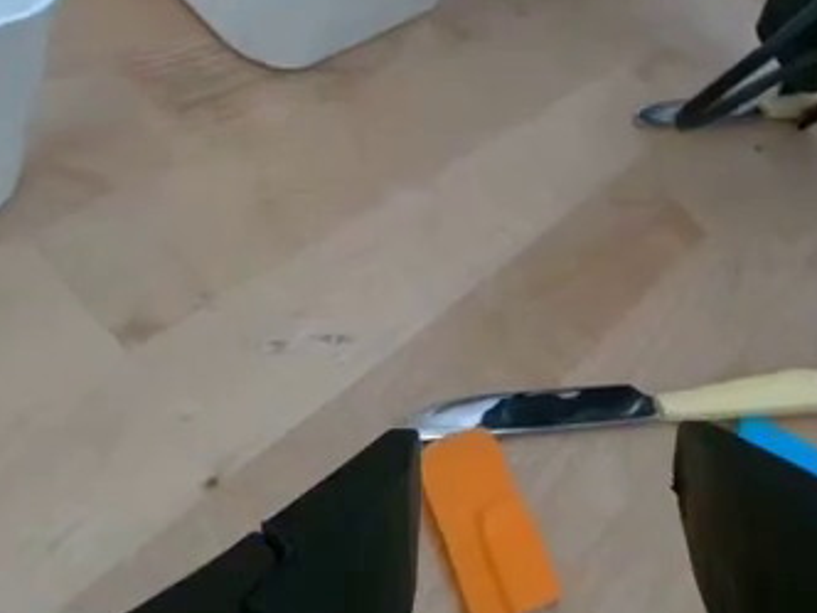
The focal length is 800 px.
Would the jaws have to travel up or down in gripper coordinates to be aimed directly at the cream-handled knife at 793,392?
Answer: down
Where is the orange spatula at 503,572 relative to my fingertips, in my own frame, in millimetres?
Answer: left: 0, down: 98, forward: 100
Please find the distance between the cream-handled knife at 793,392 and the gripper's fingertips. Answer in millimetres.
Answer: 261
